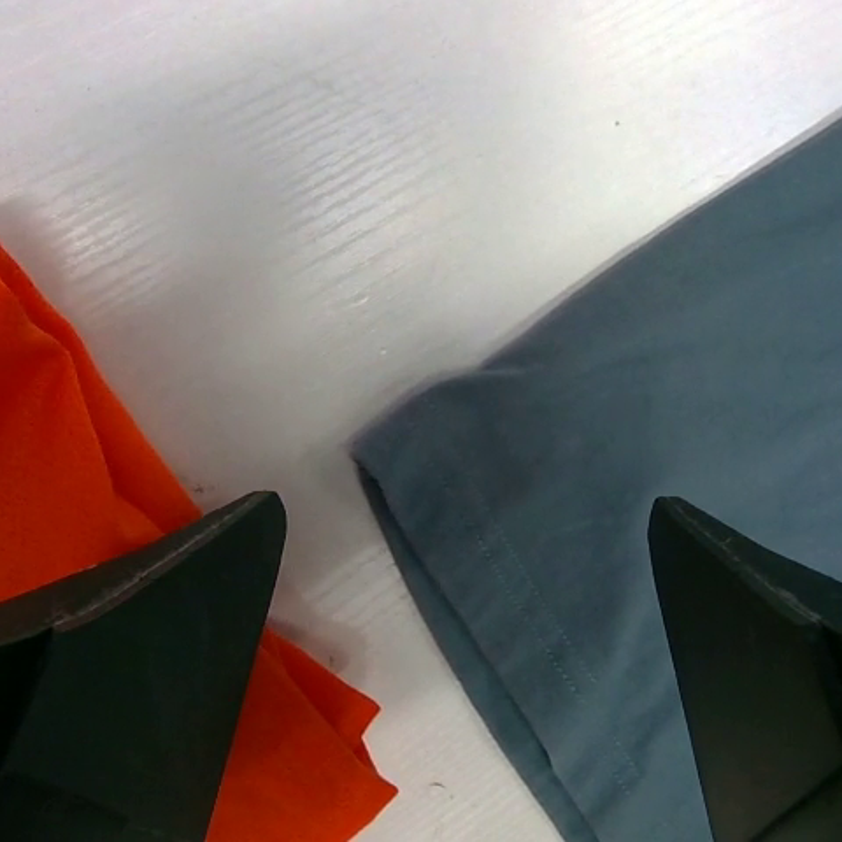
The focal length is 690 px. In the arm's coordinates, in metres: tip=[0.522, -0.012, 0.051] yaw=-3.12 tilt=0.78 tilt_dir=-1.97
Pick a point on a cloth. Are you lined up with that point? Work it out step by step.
Cloth: at (51, 483)
Where the gripper would land, going straight down: (436, 486)
Error right in the image ≈ -0.078 m
Error up in the image ≈ 0.014 m
Image right, in the arm's axes = (cos(yaw), sin(yaw)) = (cos(-3.12), sin(-3.12)) = (-1.000, -0.022)
Image up, in the arm's axes = (-sin(yaw), cos(yaw)) = (0.022, -1.000)
Move = error right × image right + error up × image up = -0.078 × (-1.000, -0.022) + 0.014 × (0.022, -1.000) = (0.078, -0.012) m
Target = tip + move = (0.522, -0.012) + (0.078, -0.012) = (0.600, -0.024) m
Distance to move = √(0.078² + (-0.012)²) = 0.079 m
Lined up (within 0.02 m)? 0.079 ≥ 0.02, so no
